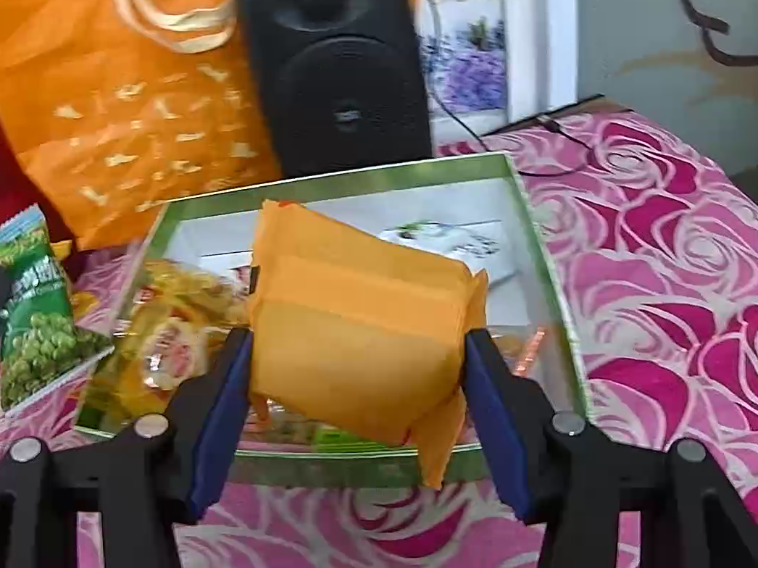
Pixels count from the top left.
(1) If you were moving the green-rimmed white box at [537, 251] instead, would you move it left or right, as the camera sees it, to put it dead centre?
Solution: left
(2) Which way, right or left in the camera's view, would the green pea snack packet at [40, 320] move if kicked on the side turned toward the black speaker at [340, 59]?
Solution: left
(3) Going left to right through the image, is the green pea snack packet at [40, 320] the first of the green pea snack packet at [40, 320] and the black speaker at [340, 59] you would count?
Solution: yes
(4) Cropping away the lower part of the picture bit by bit, which of the green pea snack packet at [40, 320] or the black speaker at [340, 59] is the last to remain?
Solution: the black speaker
(5) To slide the green-rimmed white box at [537, 251] to the horizontal centre of the photo, which way should it move, left or right?
Solution: left
